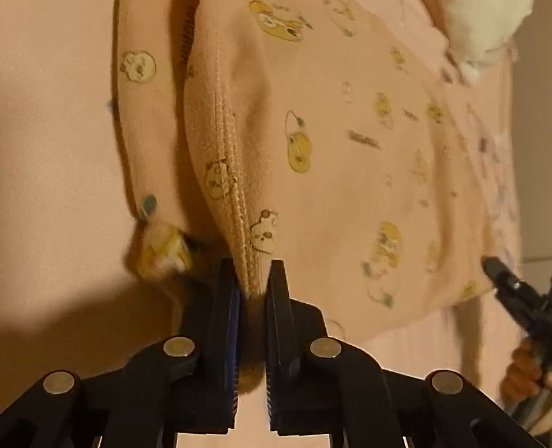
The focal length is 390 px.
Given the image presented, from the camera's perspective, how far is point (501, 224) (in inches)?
24.46

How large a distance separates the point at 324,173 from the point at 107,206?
104 millimetres

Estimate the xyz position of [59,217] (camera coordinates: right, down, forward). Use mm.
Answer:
(-59, 0, 95)

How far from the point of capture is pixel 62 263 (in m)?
0.095

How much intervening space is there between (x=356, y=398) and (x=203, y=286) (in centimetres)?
6.9

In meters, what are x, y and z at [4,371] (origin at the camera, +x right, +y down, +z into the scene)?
(-0.069, 0.041, 0.078)

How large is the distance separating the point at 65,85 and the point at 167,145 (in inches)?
1.52

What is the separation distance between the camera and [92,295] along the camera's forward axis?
0.101 m

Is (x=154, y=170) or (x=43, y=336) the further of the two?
(x=154, y=170)

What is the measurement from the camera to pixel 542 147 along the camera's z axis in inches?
40.91

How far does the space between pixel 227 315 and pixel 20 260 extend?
0.181ft

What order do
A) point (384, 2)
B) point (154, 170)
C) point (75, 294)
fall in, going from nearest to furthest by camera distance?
point (75, 294) < point (154, 170) < point (384, 2)

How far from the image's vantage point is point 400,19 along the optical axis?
0.344 meters

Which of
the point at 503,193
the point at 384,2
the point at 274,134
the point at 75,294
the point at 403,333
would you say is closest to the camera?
the point at 75,294

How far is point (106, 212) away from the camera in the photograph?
107 mm

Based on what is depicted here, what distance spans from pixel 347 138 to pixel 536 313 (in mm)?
256

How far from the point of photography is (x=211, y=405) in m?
0.069

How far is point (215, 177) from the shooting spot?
0.118 metres

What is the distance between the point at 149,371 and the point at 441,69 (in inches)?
19.32

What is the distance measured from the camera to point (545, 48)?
1006 millimetres

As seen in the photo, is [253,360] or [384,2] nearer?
[253,360]

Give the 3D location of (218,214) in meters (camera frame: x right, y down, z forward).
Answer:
(-0.017, -0.003, 0.117)

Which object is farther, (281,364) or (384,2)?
(384,2)
